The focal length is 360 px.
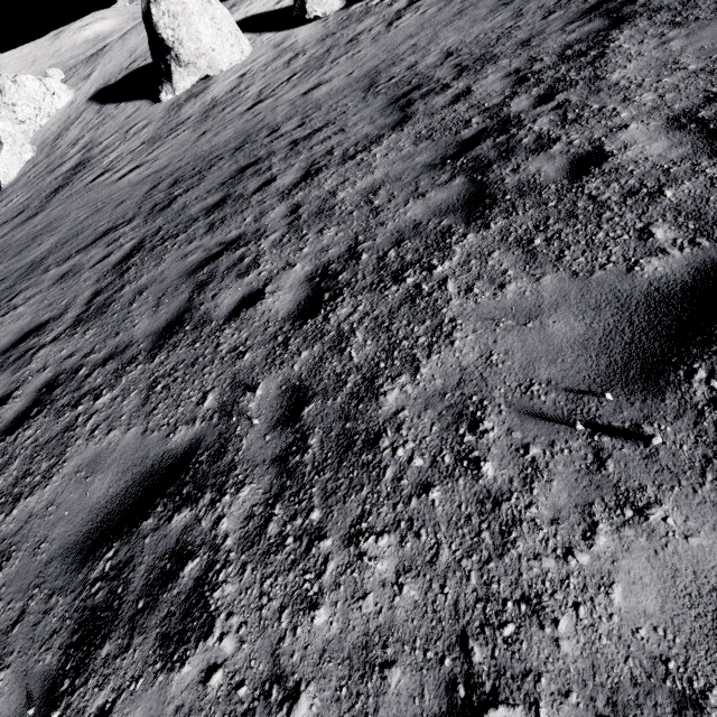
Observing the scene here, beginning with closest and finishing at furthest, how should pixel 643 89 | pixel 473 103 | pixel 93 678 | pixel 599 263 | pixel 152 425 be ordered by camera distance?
pixel 93 678 < pixel 599 263 < pixel 152 425 < pixel 643 89 < pixel 473 103

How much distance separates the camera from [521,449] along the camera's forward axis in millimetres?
2119

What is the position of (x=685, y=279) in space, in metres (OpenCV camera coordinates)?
(2.24, -0.54, 2.46)

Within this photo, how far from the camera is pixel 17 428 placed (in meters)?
4.50

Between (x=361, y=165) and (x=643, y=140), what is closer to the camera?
(x=643, y=140)

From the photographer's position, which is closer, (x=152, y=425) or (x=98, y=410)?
(x=152, y=425)

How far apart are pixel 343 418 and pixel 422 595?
1.26m

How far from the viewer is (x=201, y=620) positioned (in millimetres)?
2160

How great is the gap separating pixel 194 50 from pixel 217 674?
84.2 feet

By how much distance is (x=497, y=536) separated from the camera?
1884mm

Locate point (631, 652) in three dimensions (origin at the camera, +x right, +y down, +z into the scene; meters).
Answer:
(1.11, 1.20, 1.46)

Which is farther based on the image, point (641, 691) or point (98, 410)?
point (98, 410)

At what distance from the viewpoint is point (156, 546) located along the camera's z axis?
261 centimetres

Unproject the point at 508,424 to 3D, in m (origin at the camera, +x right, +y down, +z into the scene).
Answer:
(0.94, 0.41, 2.25)

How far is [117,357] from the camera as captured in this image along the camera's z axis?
187 inches

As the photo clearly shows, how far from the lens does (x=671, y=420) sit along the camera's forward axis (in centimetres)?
193

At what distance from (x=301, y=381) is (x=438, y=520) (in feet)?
5.45

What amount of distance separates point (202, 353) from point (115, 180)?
14100 mm

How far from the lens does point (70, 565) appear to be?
2789 mm

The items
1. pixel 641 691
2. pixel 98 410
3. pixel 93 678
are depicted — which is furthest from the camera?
pixel 98 410

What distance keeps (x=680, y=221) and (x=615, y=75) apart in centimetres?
375

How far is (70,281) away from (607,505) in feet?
32.5

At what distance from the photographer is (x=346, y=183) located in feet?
19.4
